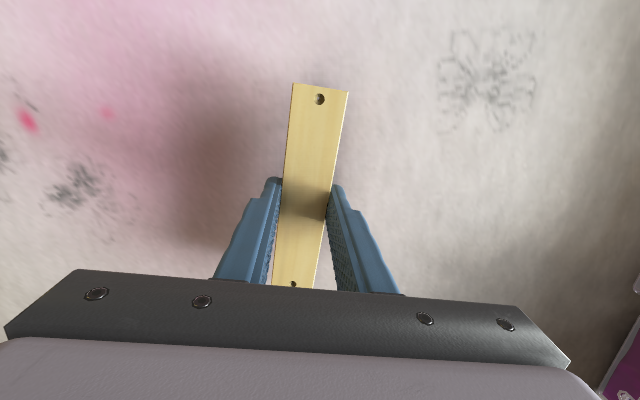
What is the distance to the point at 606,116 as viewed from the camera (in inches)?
8.68

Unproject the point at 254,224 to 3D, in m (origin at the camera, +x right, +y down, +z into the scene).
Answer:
(-0.031, 0.012, 0.128)

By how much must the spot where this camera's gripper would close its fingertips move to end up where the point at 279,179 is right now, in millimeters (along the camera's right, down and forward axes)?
(-17, -11, -12)

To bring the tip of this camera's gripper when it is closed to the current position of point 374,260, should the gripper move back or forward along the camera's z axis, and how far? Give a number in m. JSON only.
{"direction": "back", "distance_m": 0.091}

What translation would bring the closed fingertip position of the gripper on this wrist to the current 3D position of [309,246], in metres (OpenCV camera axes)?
(0.004, 0.039, -0.002)

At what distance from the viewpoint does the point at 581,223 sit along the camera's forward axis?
0.260m

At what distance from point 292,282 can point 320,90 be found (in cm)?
14.7

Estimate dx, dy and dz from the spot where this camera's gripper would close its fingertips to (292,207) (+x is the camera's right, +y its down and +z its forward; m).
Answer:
(-0.007, 0.009, -0.016)

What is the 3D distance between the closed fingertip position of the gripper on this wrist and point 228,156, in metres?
0.067

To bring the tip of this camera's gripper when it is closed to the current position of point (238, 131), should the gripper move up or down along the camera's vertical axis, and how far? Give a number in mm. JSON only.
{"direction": "up", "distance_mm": 48}

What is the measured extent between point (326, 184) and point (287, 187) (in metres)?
0.027

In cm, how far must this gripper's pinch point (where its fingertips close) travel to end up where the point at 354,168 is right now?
4.9

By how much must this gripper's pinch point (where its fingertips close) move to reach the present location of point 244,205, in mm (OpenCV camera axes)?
(-52, 8, 22)

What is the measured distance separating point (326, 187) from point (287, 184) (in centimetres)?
2.7

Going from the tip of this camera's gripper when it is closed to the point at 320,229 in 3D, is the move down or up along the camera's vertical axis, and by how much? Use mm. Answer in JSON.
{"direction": "down", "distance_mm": 25}

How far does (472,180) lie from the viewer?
0.771 ft

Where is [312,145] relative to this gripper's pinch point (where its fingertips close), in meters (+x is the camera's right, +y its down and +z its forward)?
(0.007, -0.032, -0.032)

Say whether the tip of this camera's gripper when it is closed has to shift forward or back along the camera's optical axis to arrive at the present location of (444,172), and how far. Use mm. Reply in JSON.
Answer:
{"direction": "forward", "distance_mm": 23}

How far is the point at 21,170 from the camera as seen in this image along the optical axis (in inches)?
8.16

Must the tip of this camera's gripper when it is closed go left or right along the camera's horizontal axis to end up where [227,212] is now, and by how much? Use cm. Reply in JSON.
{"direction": "left", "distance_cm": 6.6}
